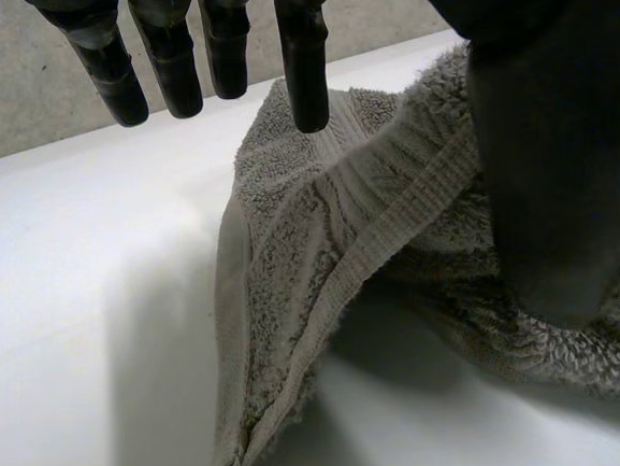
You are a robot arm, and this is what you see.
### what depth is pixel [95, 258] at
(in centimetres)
Depth: 24.3 cm.

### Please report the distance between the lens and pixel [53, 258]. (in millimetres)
The depth is 254 mm.

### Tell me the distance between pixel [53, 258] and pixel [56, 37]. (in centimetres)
About 48.2 cm, straight-line.

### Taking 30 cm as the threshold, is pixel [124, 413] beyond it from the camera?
No.

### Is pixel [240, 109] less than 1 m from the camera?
Yes.

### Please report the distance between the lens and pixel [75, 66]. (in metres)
It's 0.607 m away.

